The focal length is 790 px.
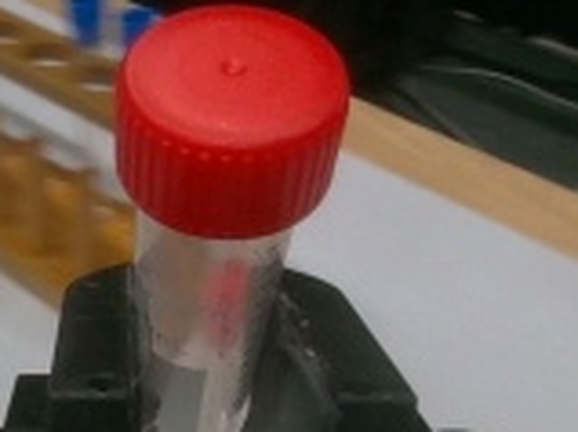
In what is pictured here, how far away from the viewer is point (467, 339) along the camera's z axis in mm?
367

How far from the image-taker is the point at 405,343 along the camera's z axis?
357 mm

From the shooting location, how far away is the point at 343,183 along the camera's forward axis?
17.77 inches

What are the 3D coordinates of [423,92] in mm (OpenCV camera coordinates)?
(298, -282, 1981)

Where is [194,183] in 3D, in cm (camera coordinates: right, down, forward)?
(-0.7, -0.2, 5.6)

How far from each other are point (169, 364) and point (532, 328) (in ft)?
1.06

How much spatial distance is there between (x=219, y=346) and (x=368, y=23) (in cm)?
177.6

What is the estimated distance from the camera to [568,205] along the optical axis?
508 mm

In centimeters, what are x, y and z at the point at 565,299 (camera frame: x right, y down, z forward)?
(12.6, 4.1, 40.2)

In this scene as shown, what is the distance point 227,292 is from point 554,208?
456 millimetres

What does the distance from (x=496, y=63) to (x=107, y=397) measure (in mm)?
2180

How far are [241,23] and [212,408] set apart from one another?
46mm

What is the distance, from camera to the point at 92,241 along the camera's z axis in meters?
0.31

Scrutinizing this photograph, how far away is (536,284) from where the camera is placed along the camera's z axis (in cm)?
40.7

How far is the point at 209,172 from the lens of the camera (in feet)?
0.18

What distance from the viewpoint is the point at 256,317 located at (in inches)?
3.17

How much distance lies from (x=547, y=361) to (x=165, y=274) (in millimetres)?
321

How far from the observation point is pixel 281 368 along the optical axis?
0.09 meters
